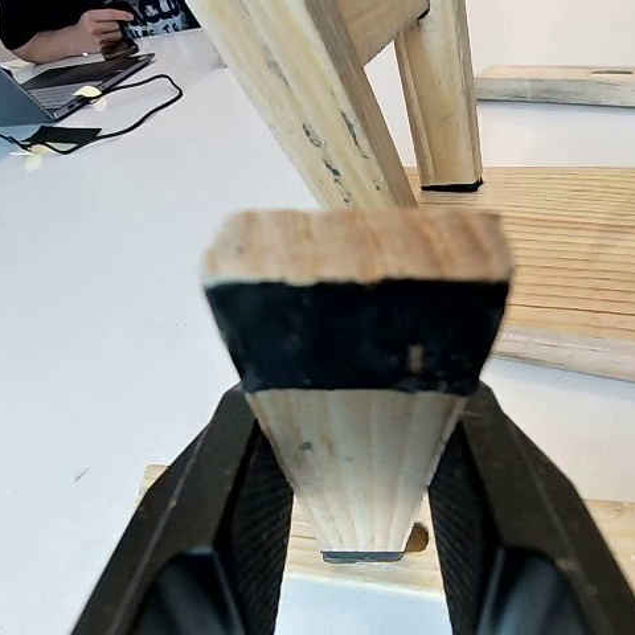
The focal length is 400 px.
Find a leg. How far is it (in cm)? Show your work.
Position in the image: (433, 52)
Edges: (407, 101), (474, 93)
Apparent size = √((474 − 407)² + (101 − 93)²) = 67 px
Real size ≈ 3.7 cm
Depth = focal length × real size ÷ apparent size = 400 × 3.7 ÷ 67 = 22.1 cm
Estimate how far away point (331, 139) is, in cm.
13.6
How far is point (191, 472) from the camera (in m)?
0.06
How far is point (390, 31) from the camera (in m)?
0.16
